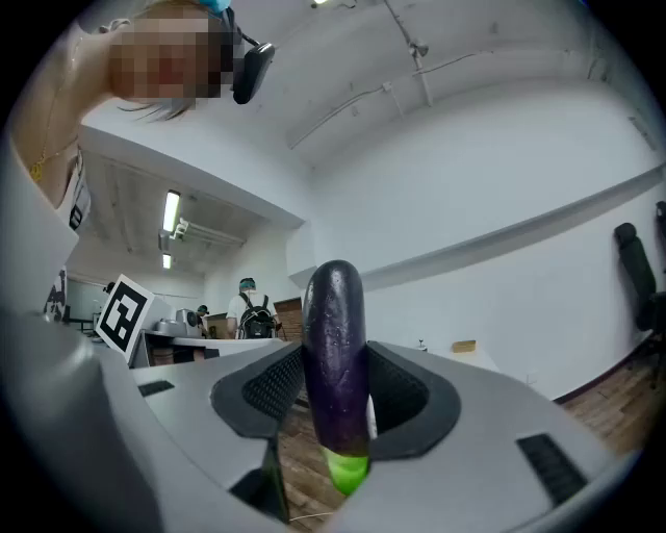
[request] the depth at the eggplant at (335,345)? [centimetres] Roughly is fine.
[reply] Depth: 9 cm.
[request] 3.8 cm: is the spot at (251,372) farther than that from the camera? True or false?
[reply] True
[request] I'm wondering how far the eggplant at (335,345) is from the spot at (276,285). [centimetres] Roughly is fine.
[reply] Around 234 cm.
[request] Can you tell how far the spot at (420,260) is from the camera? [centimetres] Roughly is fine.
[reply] I'd say 127 cm.
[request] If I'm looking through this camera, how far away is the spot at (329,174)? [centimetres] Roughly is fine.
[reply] The spot at (329,174) sits about 194 cm away.
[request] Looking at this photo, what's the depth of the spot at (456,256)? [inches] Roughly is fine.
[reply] It's 43 in away.
